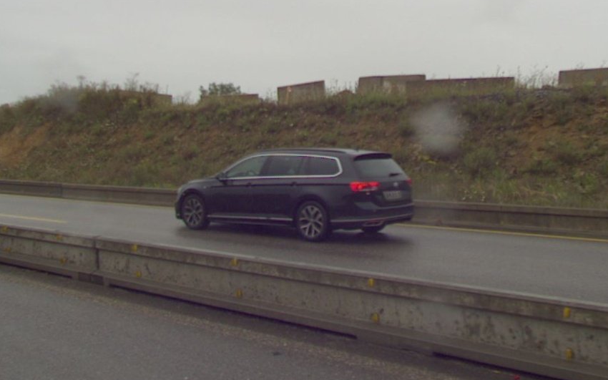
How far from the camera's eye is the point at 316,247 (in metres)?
10.7

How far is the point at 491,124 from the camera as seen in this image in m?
21.3

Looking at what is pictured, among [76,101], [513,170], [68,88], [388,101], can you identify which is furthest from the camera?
[68,88]

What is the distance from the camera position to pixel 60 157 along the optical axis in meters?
32.1

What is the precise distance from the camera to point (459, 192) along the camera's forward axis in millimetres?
9963

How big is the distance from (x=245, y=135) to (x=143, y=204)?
848 centimetres

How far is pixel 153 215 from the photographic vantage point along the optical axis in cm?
1661

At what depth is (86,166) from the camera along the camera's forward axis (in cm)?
3025

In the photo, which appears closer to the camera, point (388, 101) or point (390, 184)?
point (390, 184)

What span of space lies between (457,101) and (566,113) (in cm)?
370

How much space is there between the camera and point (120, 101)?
3301cm

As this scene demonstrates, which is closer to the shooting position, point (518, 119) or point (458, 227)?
point (458, 227)

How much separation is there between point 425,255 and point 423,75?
71.8 ft

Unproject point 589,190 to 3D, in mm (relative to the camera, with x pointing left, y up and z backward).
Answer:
(-6942, -3, -17454)

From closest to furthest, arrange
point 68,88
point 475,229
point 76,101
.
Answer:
point 475,229 < point 76,101 < point 68,88

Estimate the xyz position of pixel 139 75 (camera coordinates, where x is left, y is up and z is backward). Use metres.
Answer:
(8.19, 5.54, -35.08)

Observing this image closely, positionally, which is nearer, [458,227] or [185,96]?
[458,227]

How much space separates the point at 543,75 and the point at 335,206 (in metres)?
14.8

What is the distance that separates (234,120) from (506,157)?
475 inches

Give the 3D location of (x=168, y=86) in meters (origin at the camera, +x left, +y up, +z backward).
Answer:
(7.38, 5.43, -38.33)

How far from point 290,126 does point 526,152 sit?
925 centimetres

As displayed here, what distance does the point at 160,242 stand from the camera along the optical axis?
1137 cm

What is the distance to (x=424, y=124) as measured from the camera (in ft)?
74.2
